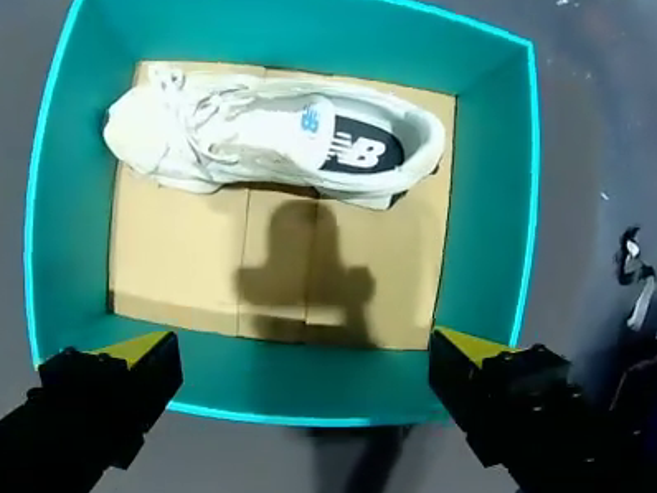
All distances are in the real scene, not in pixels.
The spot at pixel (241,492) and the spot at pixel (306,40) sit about 52.3 centimeters from each other.
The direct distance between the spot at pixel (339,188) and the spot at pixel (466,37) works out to 16.2 centimeters.
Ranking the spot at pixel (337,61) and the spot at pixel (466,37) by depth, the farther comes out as the spot at pixel (337,61).
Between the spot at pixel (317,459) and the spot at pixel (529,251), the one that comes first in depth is the spot at pixel (529,251).
